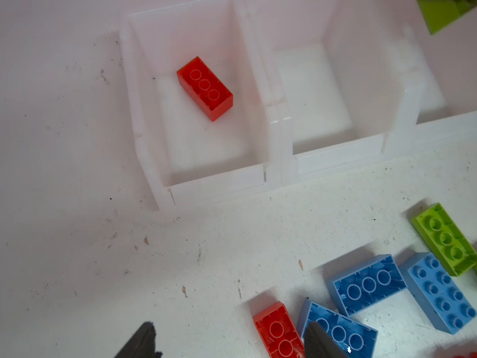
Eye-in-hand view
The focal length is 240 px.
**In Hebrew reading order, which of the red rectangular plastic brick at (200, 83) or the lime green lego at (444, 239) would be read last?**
The red rectangular plastic brick.

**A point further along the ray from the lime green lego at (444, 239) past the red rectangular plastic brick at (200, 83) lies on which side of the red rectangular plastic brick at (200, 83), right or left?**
Left.

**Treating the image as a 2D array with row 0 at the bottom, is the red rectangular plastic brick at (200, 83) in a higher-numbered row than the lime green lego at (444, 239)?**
Yes.

